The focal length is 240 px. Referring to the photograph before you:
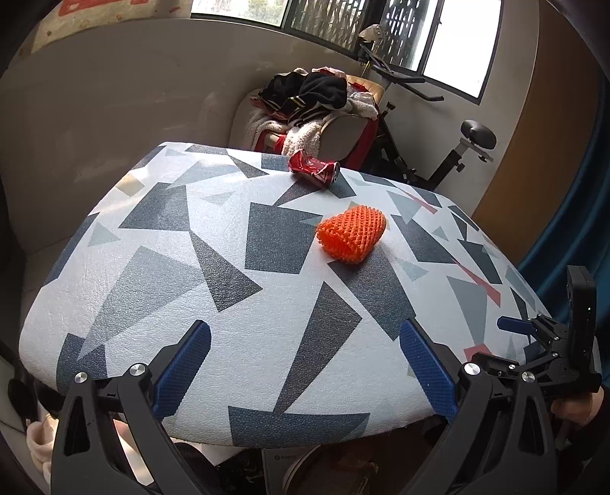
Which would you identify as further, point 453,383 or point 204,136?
point 204,136

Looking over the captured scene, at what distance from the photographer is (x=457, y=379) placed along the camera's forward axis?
6.3 cm

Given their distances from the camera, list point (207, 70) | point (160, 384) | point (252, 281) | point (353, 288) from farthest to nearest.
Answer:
point (207, 70)
point (353, 288)
point (252, 281)
point (160, 384)

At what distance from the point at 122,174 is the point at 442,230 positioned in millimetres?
1305

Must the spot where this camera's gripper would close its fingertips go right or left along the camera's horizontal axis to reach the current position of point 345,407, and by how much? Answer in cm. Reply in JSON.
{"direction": "right", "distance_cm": 3.6}

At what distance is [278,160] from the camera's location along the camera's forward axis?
1.757ft

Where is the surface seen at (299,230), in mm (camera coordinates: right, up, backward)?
(-6, 33, -336)

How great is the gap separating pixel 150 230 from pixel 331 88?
851mm

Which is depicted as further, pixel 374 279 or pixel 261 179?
pixel 261 179

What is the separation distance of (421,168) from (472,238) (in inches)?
39.27

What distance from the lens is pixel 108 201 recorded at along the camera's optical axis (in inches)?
10.94

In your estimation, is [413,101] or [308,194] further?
[413,101]

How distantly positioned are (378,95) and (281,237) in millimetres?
1082

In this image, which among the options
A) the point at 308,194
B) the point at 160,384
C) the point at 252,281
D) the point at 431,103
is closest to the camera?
the point at 160,384

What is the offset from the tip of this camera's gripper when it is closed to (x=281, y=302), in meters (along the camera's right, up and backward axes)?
(-0.022, -0.016, -0.106)

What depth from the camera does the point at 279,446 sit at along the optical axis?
0.138 meters

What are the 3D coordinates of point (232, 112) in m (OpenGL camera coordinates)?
(-0.371, 0.738, -1.034)

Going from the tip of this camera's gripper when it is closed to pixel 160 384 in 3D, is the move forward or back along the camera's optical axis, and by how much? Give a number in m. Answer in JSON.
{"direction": "back", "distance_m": 0.069}

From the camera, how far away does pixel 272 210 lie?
0.361 meters

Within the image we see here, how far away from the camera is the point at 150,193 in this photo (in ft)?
1.047

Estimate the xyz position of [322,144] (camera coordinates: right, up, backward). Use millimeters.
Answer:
(76, 428, -849)

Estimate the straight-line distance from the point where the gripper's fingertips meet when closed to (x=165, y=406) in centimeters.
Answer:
8.8

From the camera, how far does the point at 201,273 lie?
23.8 centimetres

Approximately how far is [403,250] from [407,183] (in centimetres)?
81.6

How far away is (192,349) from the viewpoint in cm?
9.1

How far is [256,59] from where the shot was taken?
881 millimetres

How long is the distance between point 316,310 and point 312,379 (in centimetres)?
7.7
